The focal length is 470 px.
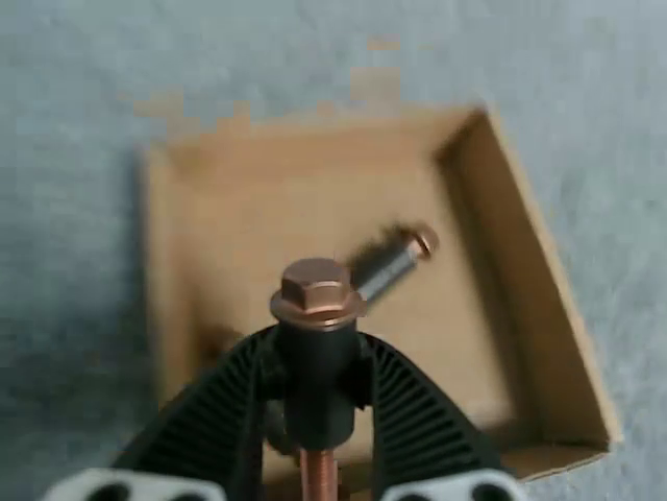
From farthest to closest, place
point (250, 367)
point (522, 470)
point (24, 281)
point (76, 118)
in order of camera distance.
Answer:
point (76, 118), point (24, 281), point (522, 470), point (250, 367)

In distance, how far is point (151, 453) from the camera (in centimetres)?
7.8

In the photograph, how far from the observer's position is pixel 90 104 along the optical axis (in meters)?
0.27

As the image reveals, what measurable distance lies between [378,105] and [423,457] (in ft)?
0.79

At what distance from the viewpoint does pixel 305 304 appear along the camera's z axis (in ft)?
0.34

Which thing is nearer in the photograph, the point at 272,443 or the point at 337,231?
the point at 272,443

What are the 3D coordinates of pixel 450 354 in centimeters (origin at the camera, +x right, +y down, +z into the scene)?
(5.0, 4.9, 22.6)

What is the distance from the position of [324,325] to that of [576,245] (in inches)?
8.17

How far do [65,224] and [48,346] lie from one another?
0.198ft

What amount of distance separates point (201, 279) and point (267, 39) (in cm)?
16.7

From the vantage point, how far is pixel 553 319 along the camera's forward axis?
0.676 ft

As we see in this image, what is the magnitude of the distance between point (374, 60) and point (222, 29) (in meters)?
0.10

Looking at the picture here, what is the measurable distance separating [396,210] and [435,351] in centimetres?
7.8

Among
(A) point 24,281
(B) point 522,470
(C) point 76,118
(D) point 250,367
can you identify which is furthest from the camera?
(C) point 76,118

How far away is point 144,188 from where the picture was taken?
246 millimetres

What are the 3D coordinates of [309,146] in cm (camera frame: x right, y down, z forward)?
(-1.8, -5.2, 23.4)

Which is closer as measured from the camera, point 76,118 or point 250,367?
point 250,367

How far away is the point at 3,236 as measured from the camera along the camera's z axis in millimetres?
227

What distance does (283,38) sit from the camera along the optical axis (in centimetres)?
30.3

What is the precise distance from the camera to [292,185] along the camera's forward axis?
0.828 feet

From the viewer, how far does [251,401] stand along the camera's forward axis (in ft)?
0.31

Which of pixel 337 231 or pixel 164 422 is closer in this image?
pixel 164 422

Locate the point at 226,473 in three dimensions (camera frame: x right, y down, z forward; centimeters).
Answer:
(-1.9, 3.6, 7.6)
